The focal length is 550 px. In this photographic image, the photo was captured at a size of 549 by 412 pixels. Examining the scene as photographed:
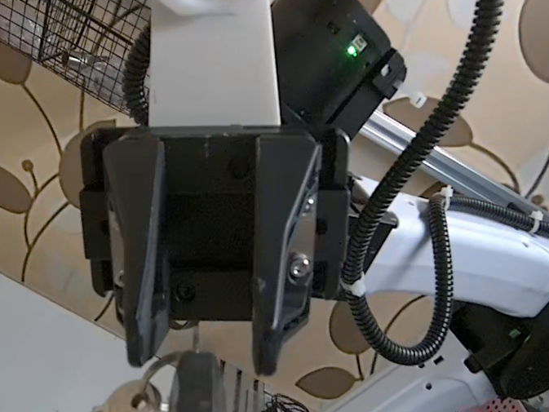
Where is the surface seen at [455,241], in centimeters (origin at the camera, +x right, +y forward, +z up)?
(11.4, 37.7, -2.3)

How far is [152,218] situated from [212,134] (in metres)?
0.040

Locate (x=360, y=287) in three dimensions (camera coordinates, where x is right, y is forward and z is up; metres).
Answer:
(0.045, 0.313, -0.043)

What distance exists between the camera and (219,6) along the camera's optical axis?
0.589 feet

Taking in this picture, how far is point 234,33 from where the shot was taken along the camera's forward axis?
18.6cm

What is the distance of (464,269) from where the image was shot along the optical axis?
0.390 metres

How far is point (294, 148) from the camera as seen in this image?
184 millimetres

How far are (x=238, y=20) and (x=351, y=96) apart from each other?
0.105 metres

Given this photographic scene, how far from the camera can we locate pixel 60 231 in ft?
2.551

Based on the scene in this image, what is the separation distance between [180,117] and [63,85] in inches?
23.03

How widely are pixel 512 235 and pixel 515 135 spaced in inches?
13.63

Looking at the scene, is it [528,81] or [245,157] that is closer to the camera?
[245,157]

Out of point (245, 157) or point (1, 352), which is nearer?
point (245, 157)

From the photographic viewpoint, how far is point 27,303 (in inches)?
27.42

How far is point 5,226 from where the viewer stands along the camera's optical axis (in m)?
0.773

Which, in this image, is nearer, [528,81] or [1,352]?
[1,352]

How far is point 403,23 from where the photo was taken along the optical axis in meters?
0.682
